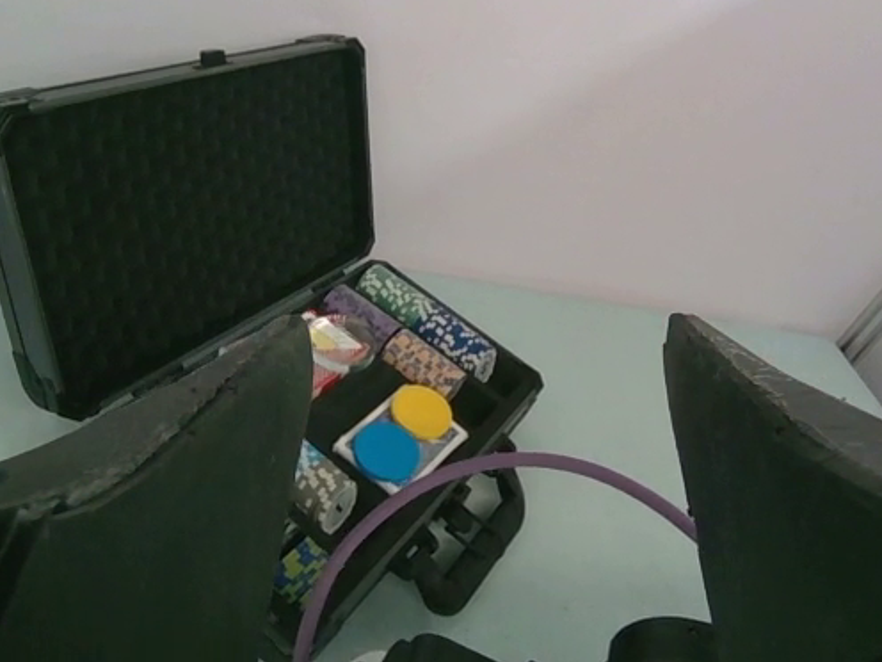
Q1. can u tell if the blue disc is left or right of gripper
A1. Left

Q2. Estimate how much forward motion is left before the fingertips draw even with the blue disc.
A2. 16.4 centimetres

